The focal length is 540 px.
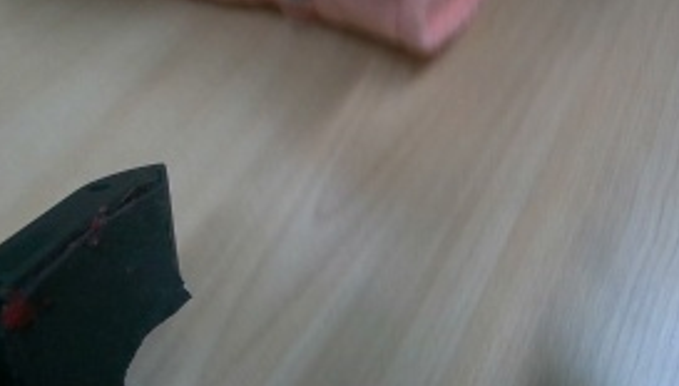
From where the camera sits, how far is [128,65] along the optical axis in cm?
19.1

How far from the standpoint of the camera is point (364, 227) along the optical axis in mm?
146

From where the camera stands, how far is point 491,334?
0.415 ft

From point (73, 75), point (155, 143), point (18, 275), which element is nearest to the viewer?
point (18, 275)

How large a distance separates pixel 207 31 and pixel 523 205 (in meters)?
0.13

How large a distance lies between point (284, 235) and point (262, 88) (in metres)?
0.06

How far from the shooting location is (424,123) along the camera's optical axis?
0.16 m

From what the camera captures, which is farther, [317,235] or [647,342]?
[317,235]

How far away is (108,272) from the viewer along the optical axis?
76 mm

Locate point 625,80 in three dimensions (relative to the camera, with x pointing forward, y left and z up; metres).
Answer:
(0.163, -0.091, 0.036)

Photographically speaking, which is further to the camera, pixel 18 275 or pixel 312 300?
pixel 312 300

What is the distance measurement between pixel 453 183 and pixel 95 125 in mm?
114

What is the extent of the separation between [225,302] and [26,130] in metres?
0.09

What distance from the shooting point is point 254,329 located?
0.442 ft

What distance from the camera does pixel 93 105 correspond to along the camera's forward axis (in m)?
0.18

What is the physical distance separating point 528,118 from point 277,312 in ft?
0.30

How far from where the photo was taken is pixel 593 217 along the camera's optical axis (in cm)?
13.9

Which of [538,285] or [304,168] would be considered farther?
[304,168]

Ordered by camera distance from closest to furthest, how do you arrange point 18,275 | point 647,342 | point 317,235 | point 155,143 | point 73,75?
point 18,275
point 647,342
point 317,235
point 155,143
point 73,75

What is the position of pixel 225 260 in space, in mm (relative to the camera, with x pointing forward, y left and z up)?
(146, 30, -17)

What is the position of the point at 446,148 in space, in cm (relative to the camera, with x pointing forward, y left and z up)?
(15.7, -3.2, 1.3)

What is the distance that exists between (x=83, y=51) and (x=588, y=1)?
7.15 inches

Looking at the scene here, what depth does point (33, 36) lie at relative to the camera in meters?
0.20
